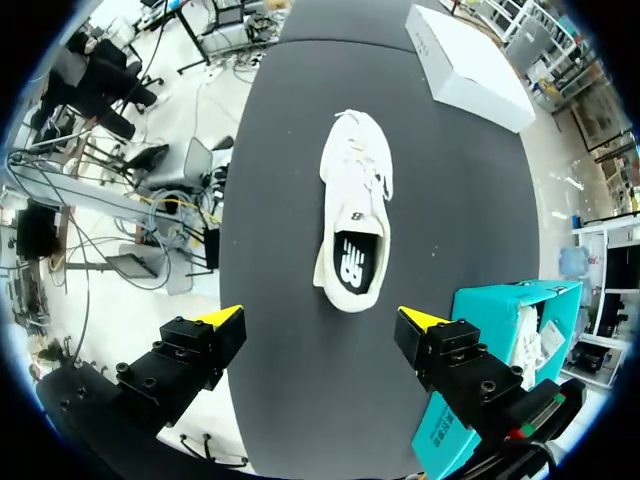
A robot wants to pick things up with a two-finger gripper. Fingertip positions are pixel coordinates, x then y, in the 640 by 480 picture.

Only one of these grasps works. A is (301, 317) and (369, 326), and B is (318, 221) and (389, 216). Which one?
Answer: B

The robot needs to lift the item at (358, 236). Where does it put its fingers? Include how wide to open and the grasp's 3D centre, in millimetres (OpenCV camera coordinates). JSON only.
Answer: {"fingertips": [[319, 203], [389, 215]], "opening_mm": 86, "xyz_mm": [40, -31, 249]}

